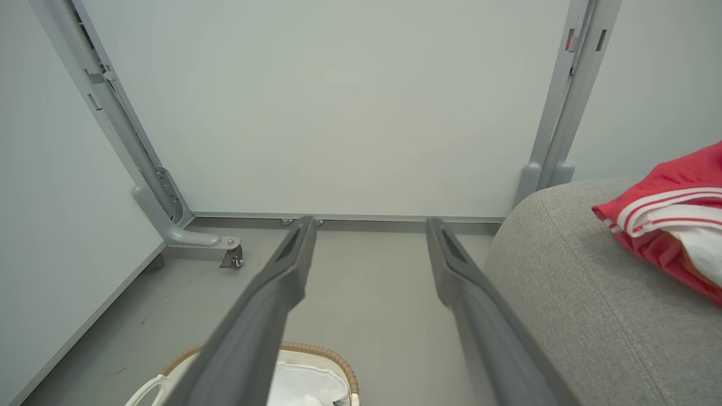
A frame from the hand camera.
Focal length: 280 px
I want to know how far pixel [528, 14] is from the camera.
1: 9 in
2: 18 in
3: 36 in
2
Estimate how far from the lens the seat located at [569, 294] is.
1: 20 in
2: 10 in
2
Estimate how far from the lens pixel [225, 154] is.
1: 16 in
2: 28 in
2
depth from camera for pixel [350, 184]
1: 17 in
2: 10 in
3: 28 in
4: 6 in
3
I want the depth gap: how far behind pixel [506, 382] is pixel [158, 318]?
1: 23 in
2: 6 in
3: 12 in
1
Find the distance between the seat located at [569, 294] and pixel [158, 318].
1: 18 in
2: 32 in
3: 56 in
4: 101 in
2
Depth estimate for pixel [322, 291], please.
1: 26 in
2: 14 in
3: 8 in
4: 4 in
1
